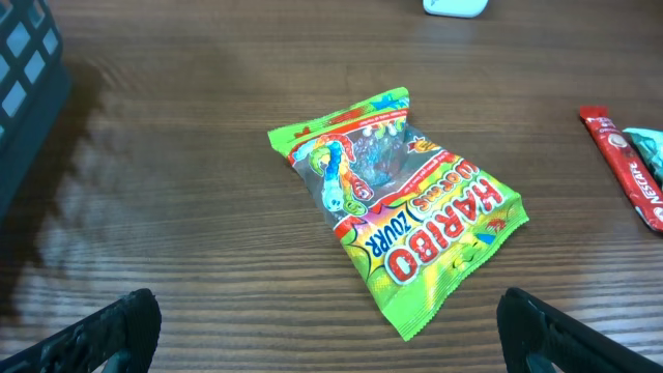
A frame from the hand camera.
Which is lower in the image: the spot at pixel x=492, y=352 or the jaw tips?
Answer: In the image, the spot at pixel x=492, y=352 appears lower than the jaw tips.
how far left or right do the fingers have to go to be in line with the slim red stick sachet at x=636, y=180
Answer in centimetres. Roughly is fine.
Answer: Something like 28 centimetres right.
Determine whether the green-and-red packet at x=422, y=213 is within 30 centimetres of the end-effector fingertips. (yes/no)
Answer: yes
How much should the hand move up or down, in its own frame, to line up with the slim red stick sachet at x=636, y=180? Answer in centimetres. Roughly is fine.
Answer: Go 6 centimetres down.
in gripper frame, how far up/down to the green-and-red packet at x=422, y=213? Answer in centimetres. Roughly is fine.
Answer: It's 5 centimetres down in the gripper's frame.
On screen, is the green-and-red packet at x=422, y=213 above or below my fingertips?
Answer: In the image, the green-and-red packet at x=422, y=213 is above the fingertips.
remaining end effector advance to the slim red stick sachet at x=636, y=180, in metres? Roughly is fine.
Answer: 0.21 metres or so.
